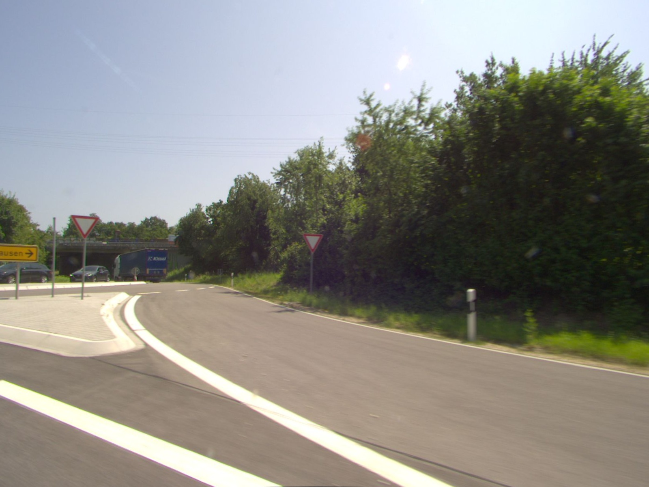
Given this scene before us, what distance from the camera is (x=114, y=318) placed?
9539mm

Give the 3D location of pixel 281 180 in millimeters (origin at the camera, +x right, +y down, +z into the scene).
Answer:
(-2697, -3795, 25012)

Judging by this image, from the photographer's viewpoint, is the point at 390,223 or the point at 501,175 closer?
the point at 501,175

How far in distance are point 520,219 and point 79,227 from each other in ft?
46.0

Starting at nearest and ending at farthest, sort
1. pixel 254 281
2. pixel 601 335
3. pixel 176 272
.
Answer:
pixel 601 335 < pixel 254 281 < pixel 176 272

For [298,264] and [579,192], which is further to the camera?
[298,264]

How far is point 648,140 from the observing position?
10295mm

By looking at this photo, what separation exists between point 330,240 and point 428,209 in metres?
8.51

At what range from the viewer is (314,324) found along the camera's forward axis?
32.7ft

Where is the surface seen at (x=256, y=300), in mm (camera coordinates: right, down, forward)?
(-2884, 2348, 16854)

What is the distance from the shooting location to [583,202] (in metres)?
10.9

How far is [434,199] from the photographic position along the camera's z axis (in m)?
14.8

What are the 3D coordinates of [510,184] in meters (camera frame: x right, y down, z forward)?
(5.81, -1.77, 12.63)

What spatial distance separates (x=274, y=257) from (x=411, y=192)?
25585mm

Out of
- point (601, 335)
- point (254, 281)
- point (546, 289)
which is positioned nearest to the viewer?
point (601, 335)

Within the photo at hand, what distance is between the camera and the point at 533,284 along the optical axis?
11.9 meters

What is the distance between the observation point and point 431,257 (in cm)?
1599

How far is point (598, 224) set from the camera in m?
10.9

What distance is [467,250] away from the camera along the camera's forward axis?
1368cm

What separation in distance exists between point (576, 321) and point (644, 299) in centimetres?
175

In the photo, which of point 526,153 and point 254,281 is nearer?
point 526,153

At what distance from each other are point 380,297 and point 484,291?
4394 mm

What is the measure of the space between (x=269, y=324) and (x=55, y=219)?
9383mm
